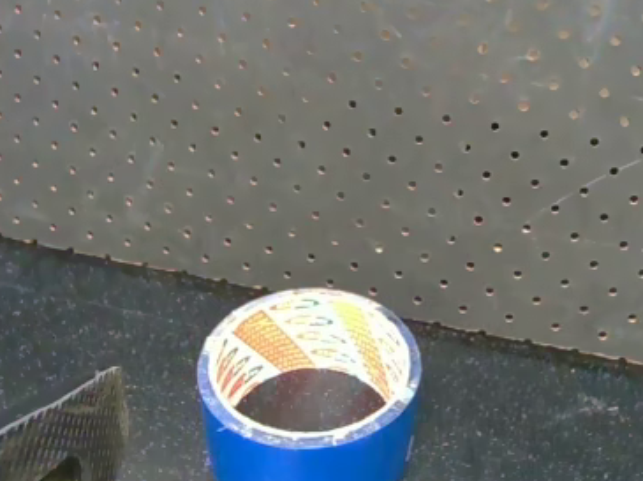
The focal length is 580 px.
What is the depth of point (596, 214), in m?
0.312
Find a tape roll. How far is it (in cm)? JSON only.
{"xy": [323, 330], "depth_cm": 27.9}
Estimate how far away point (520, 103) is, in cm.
30.7
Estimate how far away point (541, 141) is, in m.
0.309
